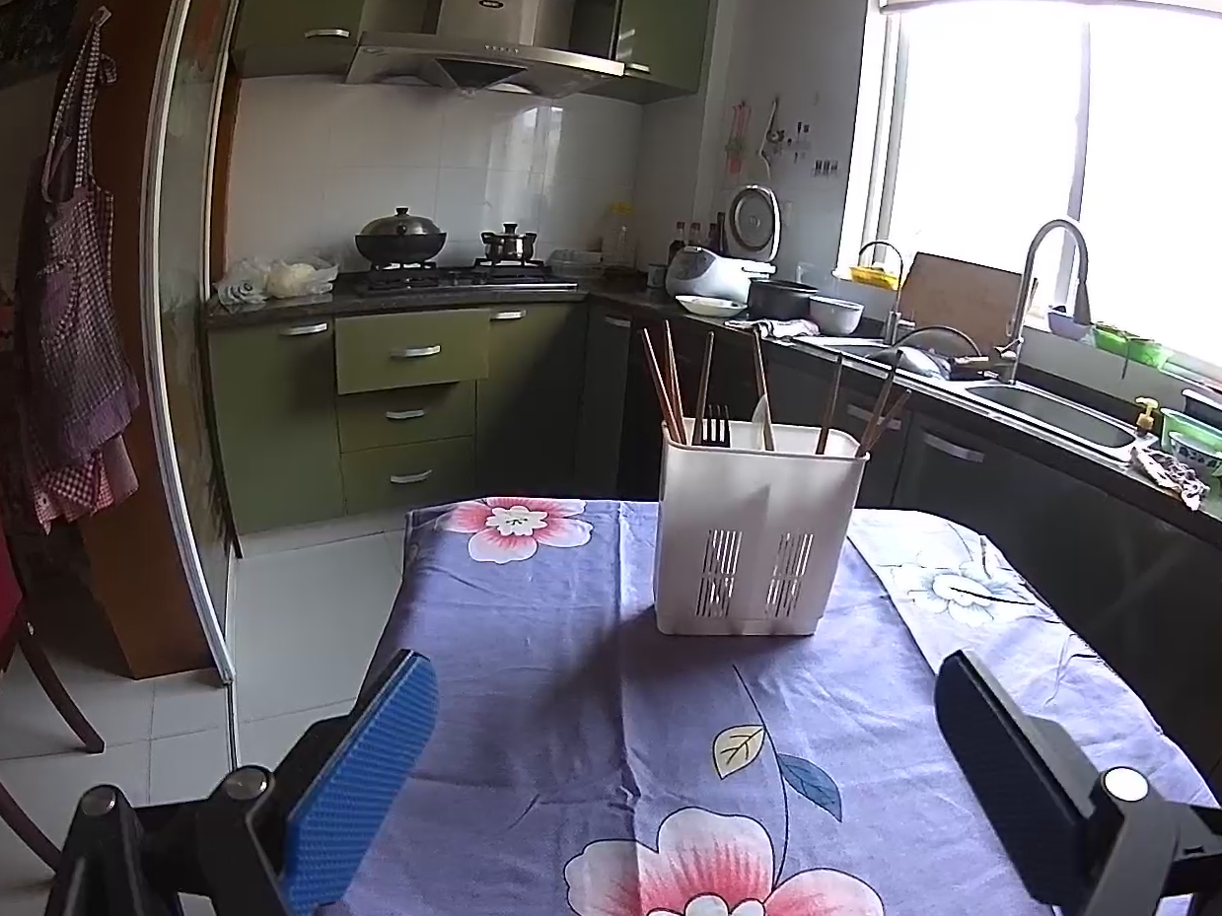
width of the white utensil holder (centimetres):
13.7
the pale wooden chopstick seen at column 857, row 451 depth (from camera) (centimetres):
43.7
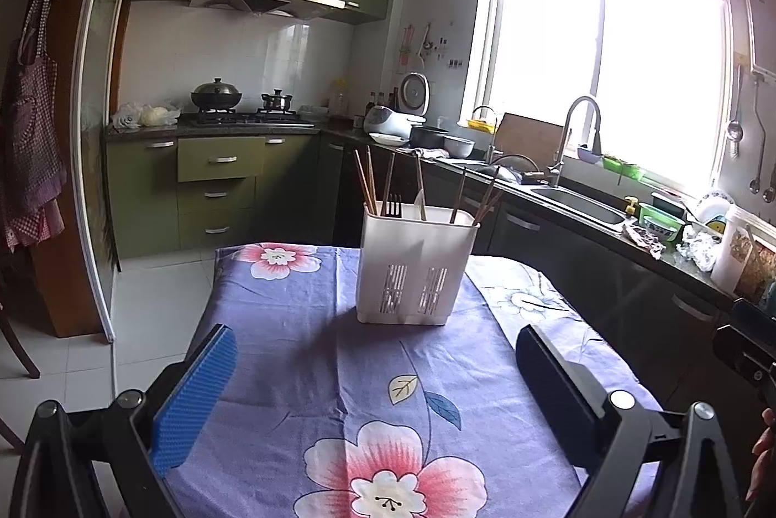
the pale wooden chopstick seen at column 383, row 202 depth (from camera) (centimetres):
44.6
